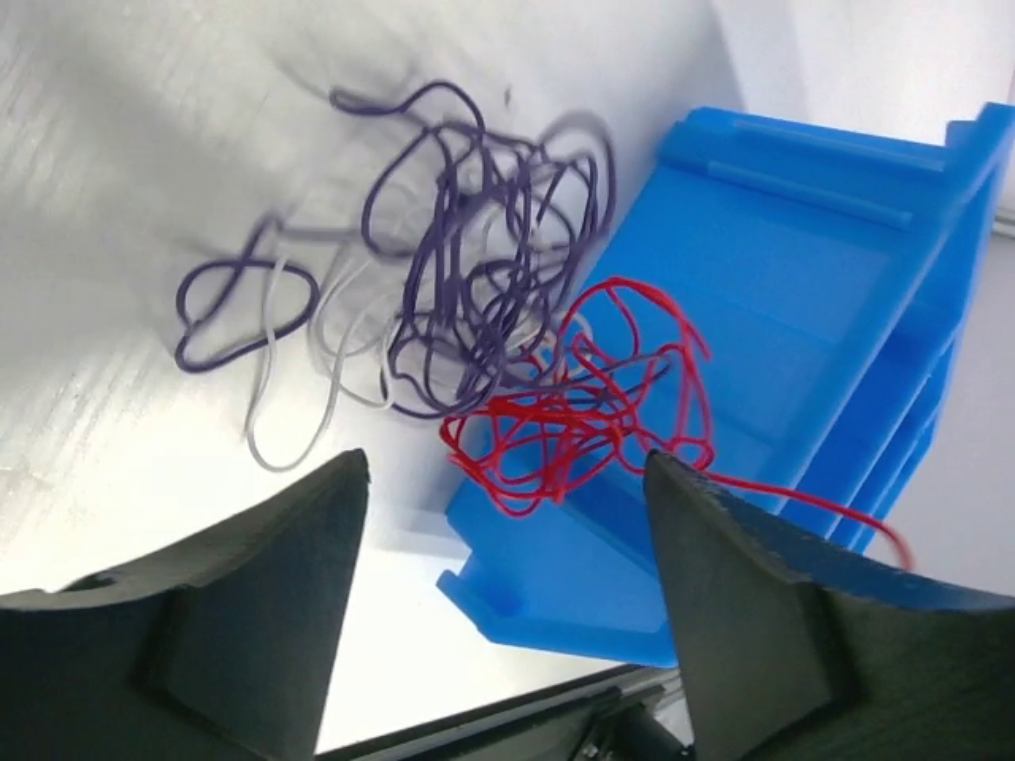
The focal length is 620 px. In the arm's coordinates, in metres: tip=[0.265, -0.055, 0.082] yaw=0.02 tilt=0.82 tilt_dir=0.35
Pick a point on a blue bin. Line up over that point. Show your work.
Blue bin: at (815, 249)
Spot straight below the gripper: (341, 349)
Gap right in the image ≈ 0.135 m
Gap up in the image ≈ 0.015 m
Image right, in the arm's axes = (cos(yaw), sin(yaw)) = (cos(0.02), sin(0.02)) = (1.000, 0.020)
Image up, in the arm's axes = (-sin(yaw), cos(yaw)) = (-0.020, 1.000)
Move = gap right * image right + gap up * image up = 0.135 * (1.000, 0.020) + 0.015 * (-0.020, 1.000) = (0.135, 0.018) m
Target = tip + move = (0.265, -0.055) + (0.135, 0.018) = (0.400, -0.037) m
Distance to move = sqrt(0.135^2 + 0.018^2) = 0.136 m
Lined up before the move (within 0.02 m)? 0.136 >= 0.02, so no
